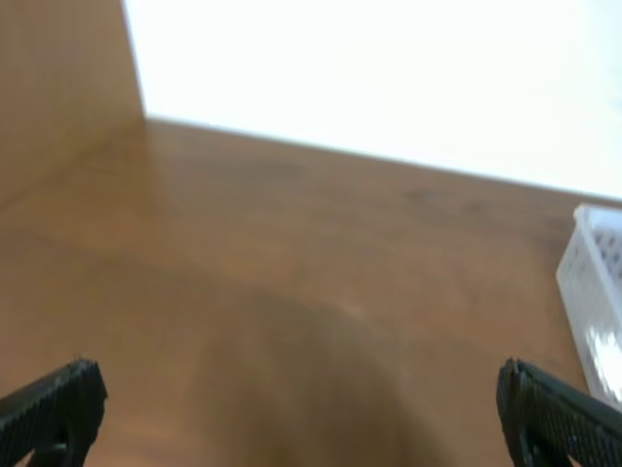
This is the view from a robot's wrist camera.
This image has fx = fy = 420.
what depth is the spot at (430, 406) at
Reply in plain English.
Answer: 14.4 inches or so.
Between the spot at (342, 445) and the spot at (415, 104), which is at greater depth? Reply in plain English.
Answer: The spot at (415, 104), it's more distant.
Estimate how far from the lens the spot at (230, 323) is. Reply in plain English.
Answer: Maybe 16.7 inches.
